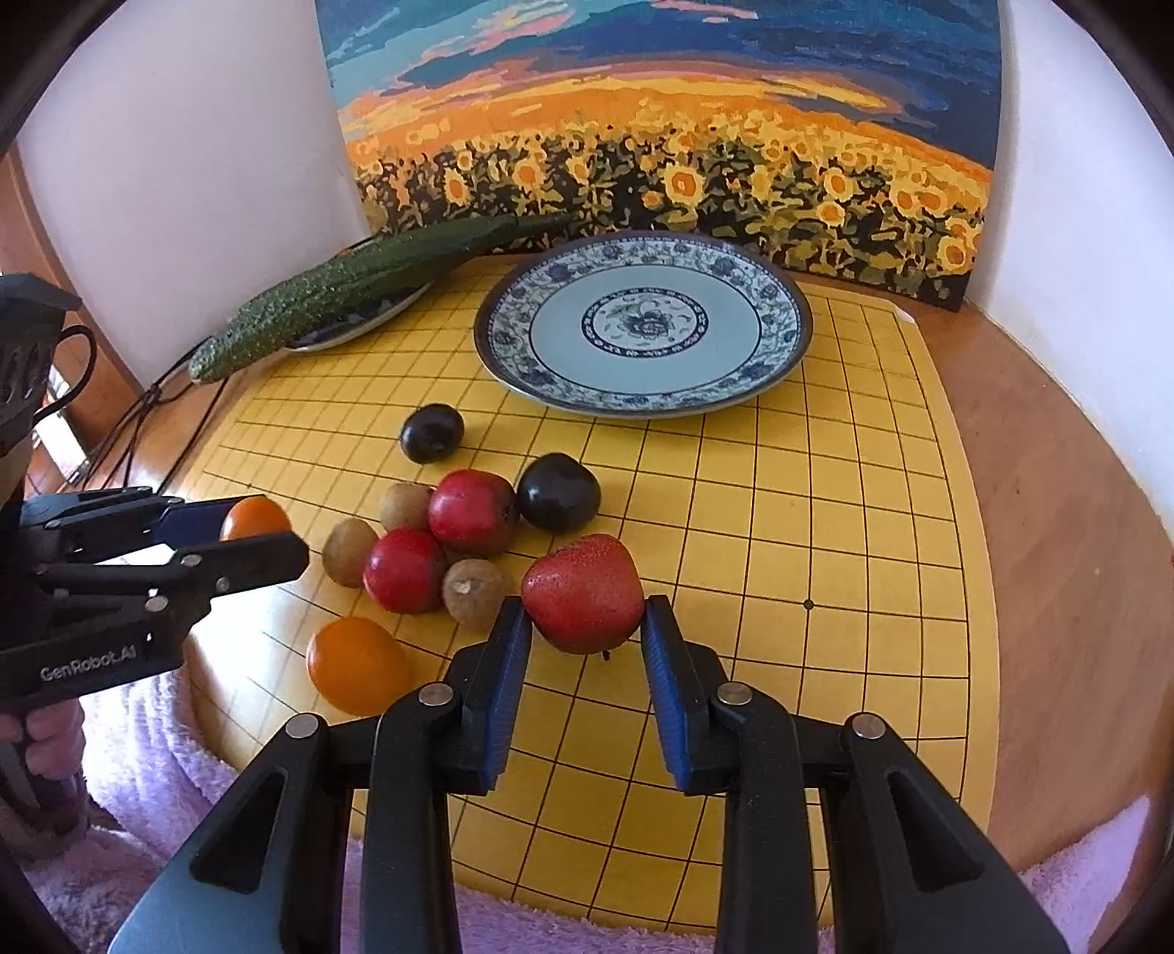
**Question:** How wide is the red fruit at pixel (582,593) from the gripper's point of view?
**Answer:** 29mm

